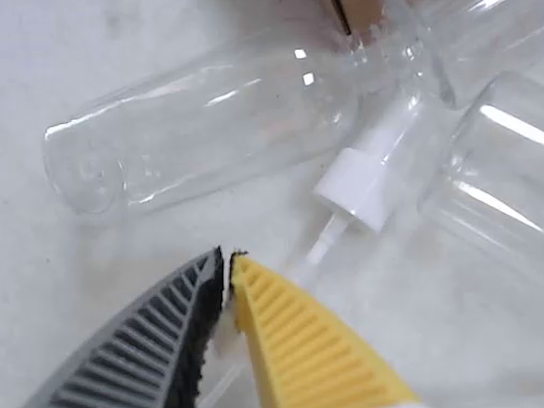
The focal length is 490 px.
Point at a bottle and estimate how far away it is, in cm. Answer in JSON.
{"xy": [269, 102], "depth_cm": 16.2}
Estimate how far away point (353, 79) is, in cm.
15.3
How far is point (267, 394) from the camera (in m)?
0.093
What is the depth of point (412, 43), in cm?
14.6
